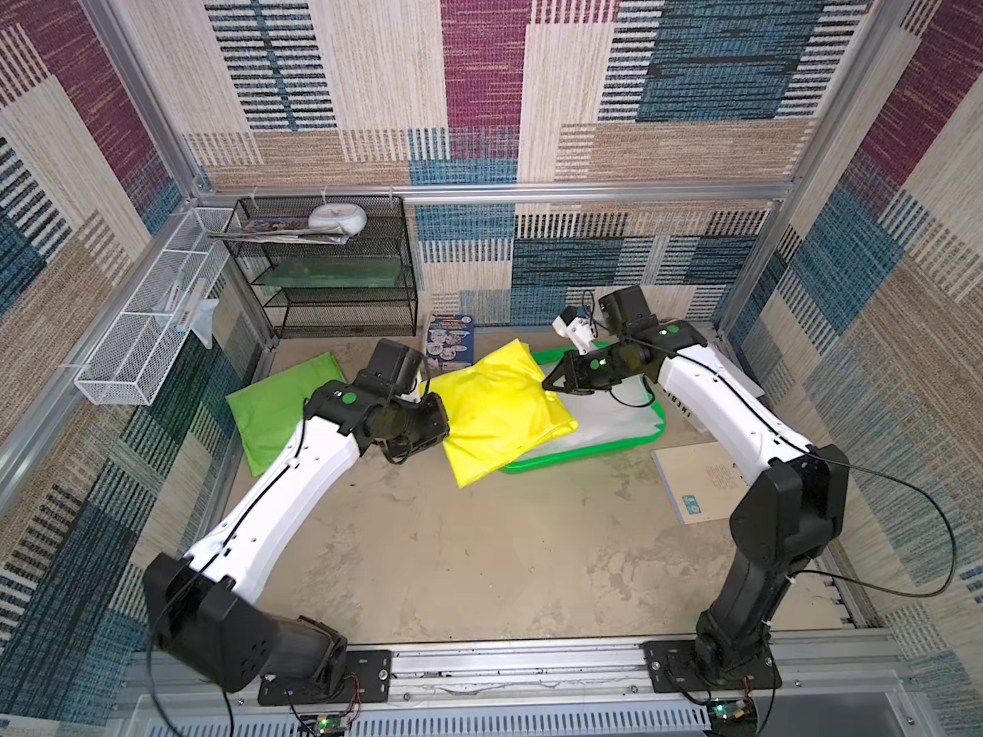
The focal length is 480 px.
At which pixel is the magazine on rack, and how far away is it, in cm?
(268, 230), 93.9 cm
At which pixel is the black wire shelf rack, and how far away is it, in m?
(327, 266), 1.080 m
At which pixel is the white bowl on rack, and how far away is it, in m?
(349, 218), 0.901 m
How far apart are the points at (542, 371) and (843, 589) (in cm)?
68.6
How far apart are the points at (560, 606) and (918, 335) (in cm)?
69.9
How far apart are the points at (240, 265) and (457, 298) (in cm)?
50.4
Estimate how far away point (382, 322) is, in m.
1.239
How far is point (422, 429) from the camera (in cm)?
67.7
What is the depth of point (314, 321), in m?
1.232
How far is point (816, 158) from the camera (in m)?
0.898
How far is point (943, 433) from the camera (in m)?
0.681
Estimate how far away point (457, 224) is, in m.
1.040
